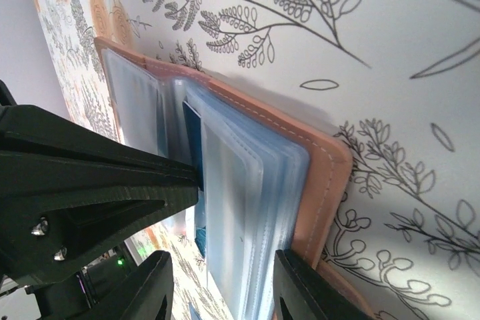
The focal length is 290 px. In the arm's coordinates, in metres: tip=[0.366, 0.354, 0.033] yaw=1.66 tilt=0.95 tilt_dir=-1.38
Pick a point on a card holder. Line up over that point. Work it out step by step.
Card holder: at (329, 169)
Going straight down, the gripper lands at: (244, 254)
Offset right in the picture ~ 0.020 m
Offset up in the picture ~ 0.039 m
Picture right, in the arm's axes = (cos(yaw), sin(yaw)) = (cos(1.66), sin(1.66)) = (-0.089, 0.996)
Picture up, in the arm's axes = (-sin(yaw), cos(yaw)) = (-0.996, -0.089)
Move = offset right * picture right + offset up * picture up = 0.020 * (-0.089, 0.996) + 0.039 * (-0.996, -0.089) = (-0.041, 0.016) m
Goal = tip + move = (0.366, 0.354) + (-0.041, 0.016) = (0.325, 0.370) m
Distance to move = sqrt((-0.041)**2 + 0.016**2) = 0.044 m
Lined up before moving (within 0.02 m)? 0.044 >= 0.02, so no
